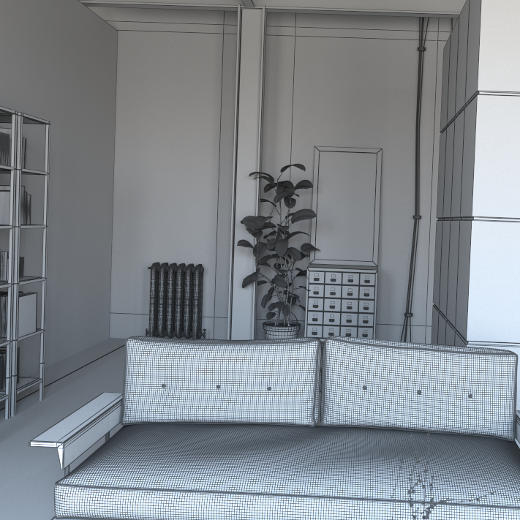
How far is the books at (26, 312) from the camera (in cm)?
502.5
